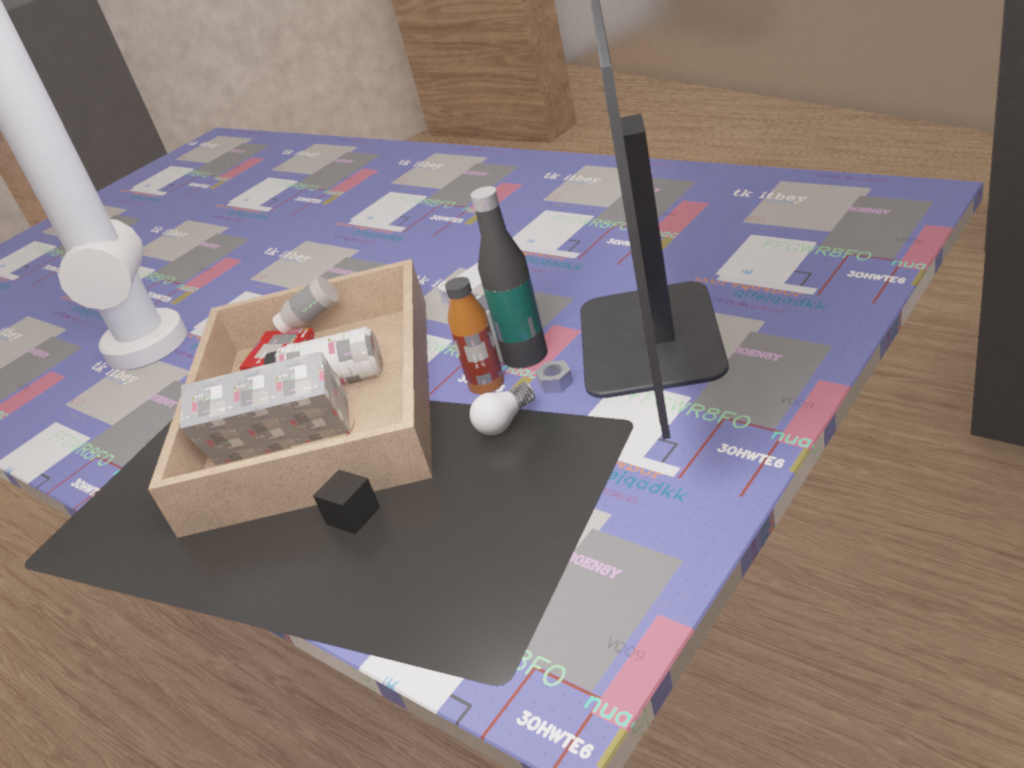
1. I need to know if the box at pixel (x=265, y=409) is closer than 260 centimeters to the camera.
yes
2. How far away from the viewer does the bottle at pixel (x=306, y=305) sit in centimetres? Number only.
128
3. How much distance separates the camera from the nut at pixel (x=554, y=377) in centimetres? Number only.
111
4. How far off is the surface at (x=237, y=448) from the box at pixel (x=265, y=409) in centimetres? Number only.
9
5. Which of the surface at (x=237, y=448) or the surface at (x=142, y=375) is the shorter distance from the camera?
surface at (x=237, y=448)
